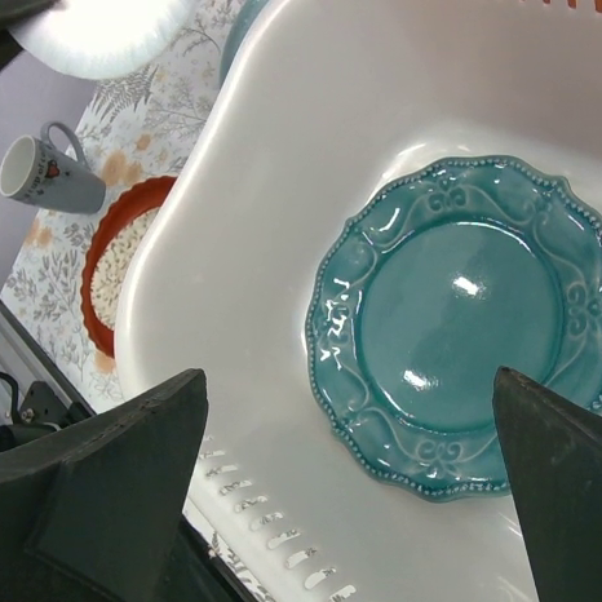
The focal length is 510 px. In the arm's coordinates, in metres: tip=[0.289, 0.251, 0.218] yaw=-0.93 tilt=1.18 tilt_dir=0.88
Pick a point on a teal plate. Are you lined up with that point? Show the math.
Teal plate: pixel (470, 323)
Spot straight below the gripper: (512, 415)
Gap right in the picture ~ -0.012 m
Gap up in the picture ~ 0.053 m
Picture right, in the arm's axes = (cos(yaw), sin(yaw)) = (cos(-0.93), sin(-0.93)) = (0.598, -0.802)
Picture up, in the arm's axes = (-sin(yaw), cos(yaw)) = (0.802, 0.598)
Move = gap right * picture right + gap up * picture up = -0.012 * (0.598, -0.802) + 0.053 * (0.802, 0.598) = (0.035, 0.041) m
Target = tip + move = (0.289, 0.251) + (0.035, 0.041) = (0.324, 0.292) m
Distance to move = sqrt(0.035**2 + 0.041**2) = 0.054 m
Lined up (within 0.02 m)? 0.054 >= 0.02, so no
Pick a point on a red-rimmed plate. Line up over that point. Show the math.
Red-rimmed plate: pixel (115, 266)
Spot straight below the gripper: (512, 415)
Gap right in the picture ~ -0.353 m
Gap up in the picture ~ 0.146 m
Picture right, in the arm's axes = (cos(yaw), sin(yaw)) = (cos(-0.93), sin(-0.93)) = (0.598, -0.802)
Picture up, in the arm's axes = (-sin(yaw), cos(yaw)) = (0.802, 0.598)
Move = gap right * picture right + gap up * picture up = -0.353 * (0.598, -0.802) + 0.146 * (0.802, 0.598) = (-0.094, 0.370) m
Target = tip + move = (0.289, 0.251) + (-0.094, 0.370) = (0.195, 0.621) m
Distance to move = sqrt((-0.094)**2 + 0.370**2) = 0.382 m
Lined up to begin with (within 0.02 m)? 0.382 >= 0.02, so no
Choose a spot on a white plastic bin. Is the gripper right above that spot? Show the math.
White plastic bin: pixel (239, 193)
Spot straight below the gripper: (512, 415)
Gap right in the picture ~ -0.134 m
Gap up in the picture ~ 0.136 m
Picture right, in the arm's axes = (cos(yaw), sin(yaw)) = (cos(-0.93), sin(-0.93)) = (0.598, -0.802)
Picture up, in the arm's axes = (-sin(yaw), cos(yaw)) = (0.802, 0.598)
Move = gap right * picture right + gap up * picture up = -0.134 * (0.598, -0.802) + 0.136 * (0.802, 0.598) = (0.029, 0.189) m
Target = tip + move = (0.289, 0.251) + (0.029, 0.189) = (0.318, 0.440) m
Distance to move = sqrt(0.029**2 + 0.189**2) = 0.191 m
Lined up (within 0.02 m)? 0.191 >= 0.02, so no
